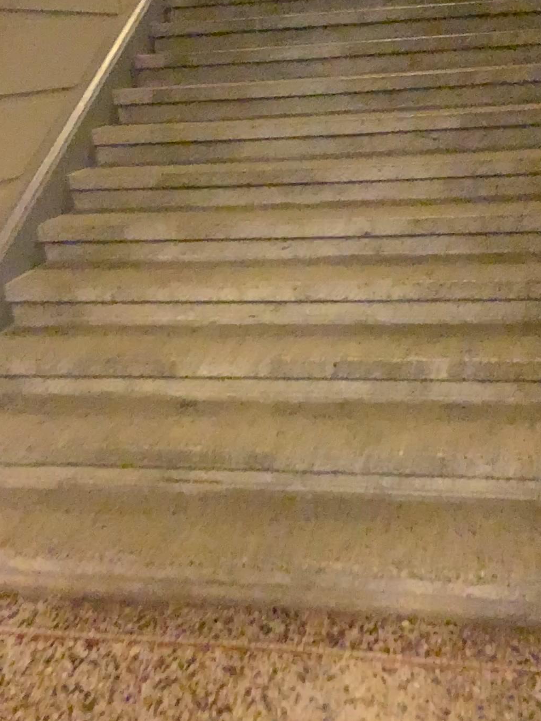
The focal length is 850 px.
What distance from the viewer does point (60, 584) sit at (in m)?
2.27

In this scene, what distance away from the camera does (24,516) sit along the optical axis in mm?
2481

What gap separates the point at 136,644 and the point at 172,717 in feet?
0.91

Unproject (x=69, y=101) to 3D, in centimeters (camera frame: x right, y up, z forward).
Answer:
(-89, 115, 376)

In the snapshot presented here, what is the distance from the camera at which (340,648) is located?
2.08 m

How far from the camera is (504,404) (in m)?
2.52

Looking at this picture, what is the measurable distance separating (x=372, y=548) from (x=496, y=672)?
1.38 feet

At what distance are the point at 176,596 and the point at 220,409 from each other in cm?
64

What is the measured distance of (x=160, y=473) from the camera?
255cm

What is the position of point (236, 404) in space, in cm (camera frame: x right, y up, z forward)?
(-11, -14, 265)

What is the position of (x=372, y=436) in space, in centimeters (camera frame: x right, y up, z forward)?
(29, -22, 244)

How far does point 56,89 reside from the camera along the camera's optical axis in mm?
3659

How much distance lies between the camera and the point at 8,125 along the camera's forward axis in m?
3.27

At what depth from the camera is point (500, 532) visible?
2209mm

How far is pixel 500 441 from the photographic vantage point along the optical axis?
7.74 feet
